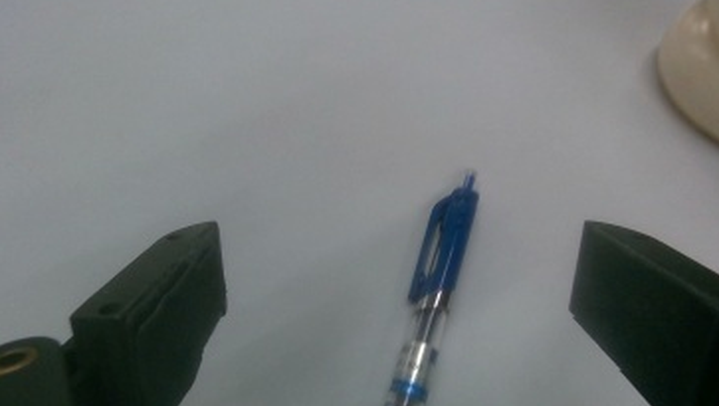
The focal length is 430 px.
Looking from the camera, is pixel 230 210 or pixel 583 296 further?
pixel 230 210

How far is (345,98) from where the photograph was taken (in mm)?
197

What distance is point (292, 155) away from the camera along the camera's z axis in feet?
0.58

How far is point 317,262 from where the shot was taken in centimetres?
15.5

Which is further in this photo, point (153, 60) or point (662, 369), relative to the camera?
point (153, 60)

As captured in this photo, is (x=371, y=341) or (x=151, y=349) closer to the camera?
(x=151, y=349)

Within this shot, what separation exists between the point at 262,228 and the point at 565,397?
0.392 ft

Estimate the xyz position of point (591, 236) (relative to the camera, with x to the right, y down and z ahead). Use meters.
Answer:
(0.048, 0.007, 0.089)

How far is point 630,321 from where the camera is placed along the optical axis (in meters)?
0.08

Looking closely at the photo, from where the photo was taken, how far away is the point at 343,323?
14.5 cm

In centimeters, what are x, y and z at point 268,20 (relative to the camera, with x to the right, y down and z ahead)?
(-4.6, -9.2, 21.9)

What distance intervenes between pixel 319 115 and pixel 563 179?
109 mm

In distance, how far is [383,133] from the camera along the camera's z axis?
0.19m

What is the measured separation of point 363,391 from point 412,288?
0.127 ft

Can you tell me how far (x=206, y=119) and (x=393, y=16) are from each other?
114 millimetres

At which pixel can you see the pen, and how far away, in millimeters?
(436, 305), 149 millimeters

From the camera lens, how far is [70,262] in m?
0.15

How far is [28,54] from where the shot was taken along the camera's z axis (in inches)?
7.53
